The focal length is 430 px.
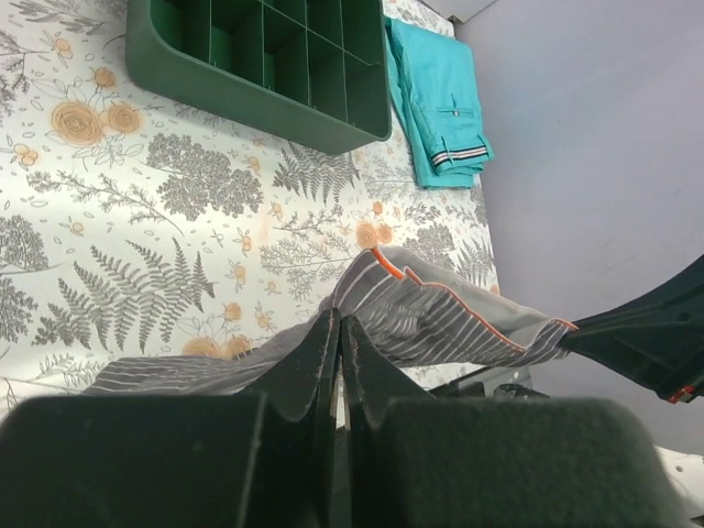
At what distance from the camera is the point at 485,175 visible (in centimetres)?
91.8

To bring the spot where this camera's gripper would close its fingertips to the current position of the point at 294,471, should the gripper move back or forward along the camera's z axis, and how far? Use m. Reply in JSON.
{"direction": "back", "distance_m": 0.097}

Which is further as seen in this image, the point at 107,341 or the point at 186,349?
the point at 186,349

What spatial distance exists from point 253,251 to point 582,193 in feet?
2.074

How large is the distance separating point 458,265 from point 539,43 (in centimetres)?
47.1

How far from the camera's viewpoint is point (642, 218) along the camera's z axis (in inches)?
28.44

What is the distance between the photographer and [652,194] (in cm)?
71.1

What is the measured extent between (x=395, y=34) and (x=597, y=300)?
0.585 metres

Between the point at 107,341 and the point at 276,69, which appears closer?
the point at 107,341

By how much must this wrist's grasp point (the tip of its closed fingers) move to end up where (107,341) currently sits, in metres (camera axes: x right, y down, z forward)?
(-0.199, 0.044, 0.214)

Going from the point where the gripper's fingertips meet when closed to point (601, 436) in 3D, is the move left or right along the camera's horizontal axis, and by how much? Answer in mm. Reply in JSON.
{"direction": "right", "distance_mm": 21}

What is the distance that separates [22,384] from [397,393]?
0.352 meters

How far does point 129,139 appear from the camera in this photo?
1.320 feet

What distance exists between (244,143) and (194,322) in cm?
21.2

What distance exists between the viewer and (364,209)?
0.619 m

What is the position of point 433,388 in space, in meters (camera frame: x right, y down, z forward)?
(0.140, 0.187, 0.668)

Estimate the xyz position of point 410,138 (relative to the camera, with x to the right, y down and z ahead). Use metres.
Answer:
(0.112, -0.215, 0.713)

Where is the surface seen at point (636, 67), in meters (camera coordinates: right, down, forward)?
(0.495, -0.338, 0.719)

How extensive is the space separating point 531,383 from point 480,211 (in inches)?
14.60

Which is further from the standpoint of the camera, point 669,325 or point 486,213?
point 486,213

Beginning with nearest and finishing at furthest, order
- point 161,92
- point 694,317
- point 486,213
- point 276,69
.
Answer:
1. point 694,317
2. point 161,92
3. point 276,69
4. point 486,213

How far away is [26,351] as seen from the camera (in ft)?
1.063

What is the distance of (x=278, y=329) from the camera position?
0.485m

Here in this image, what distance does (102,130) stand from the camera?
0.387m

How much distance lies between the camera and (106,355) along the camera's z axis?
361 millimetres

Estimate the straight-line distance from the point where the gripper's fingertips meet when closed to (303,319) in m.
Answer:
0.367

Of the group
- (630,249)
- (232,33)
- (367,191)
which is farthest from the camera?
(630,249)
